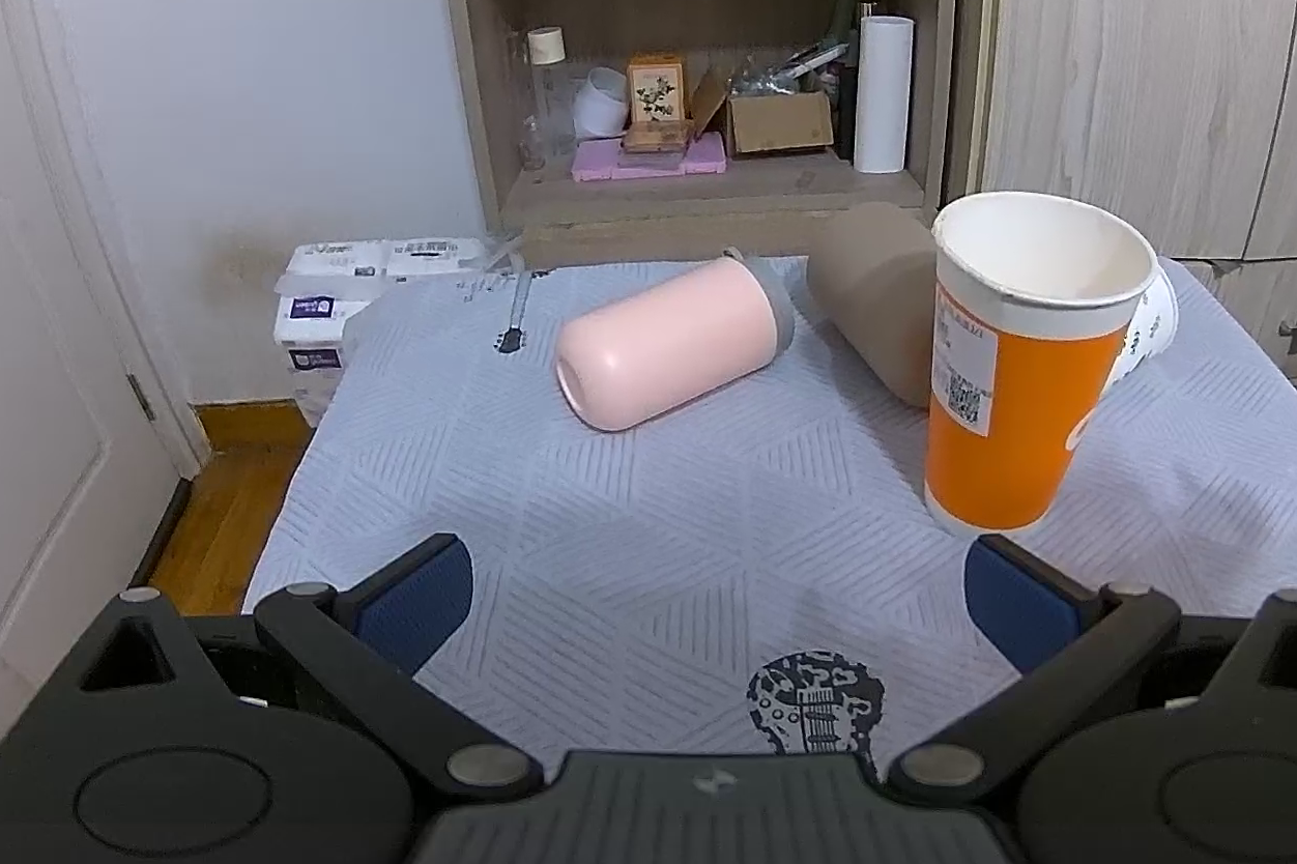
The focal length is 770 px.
In the camera image, which one lacks the other on its left side: the orange paper cup located at (1016, 373) or the pink cup located at (674, 360)? Return JSON.
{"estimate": "the pink cup"}
Suppose the orange paper cup located at (1016, 373) leans over sideways onto the pink cup located at (674, 360). Which side of the orange paper cup located at (1016, 373) should be propped, left or right, camera's view? Return JSON.
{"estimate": "left"}
For a time-of-flight sensor at the lens, would the orange paper cup located at (1016, 373) or the tan cup located at (871, 317) return its echo earlier? Answer the tan cup located at (871, 317) or the orange paper cup located at (1016, 373). Return JSON.
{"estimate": "the orange paper cup"}
If you swept your gaze across the photo from one side edge to the other, which edge, left or right, should you start from to reach the tan cup located at (871, 317) as late as possible? Return JSON.
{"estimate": "left"}
